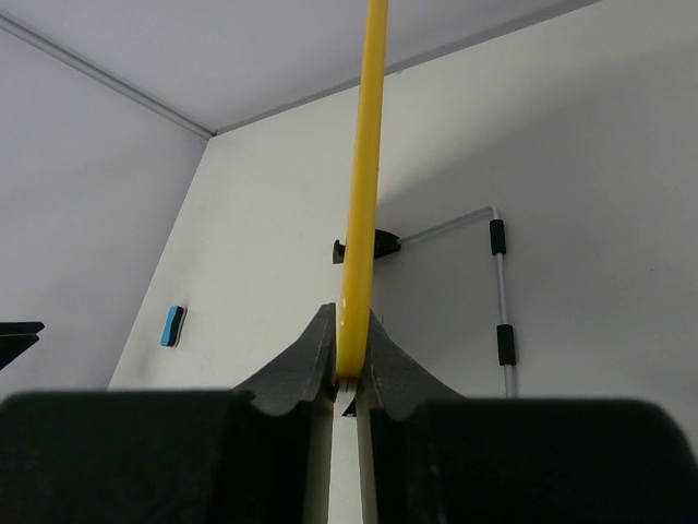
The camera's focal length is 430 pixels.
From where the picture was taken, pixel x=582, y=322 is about 10.0 inches away.
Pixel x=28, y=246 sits 35.9 inches from the camera.
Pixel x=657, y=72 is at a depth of 10.7 inches.
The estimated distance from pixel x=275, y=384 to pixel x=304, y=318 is 15.6 inches.
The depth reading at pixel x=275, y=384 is 3.2 inches.
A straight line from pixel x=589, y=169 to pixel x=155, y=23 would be 26.2 inches long.
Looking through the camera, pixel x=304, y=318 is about 18.7 inches away.
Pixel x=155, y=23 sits 25.5 inches from the camera.
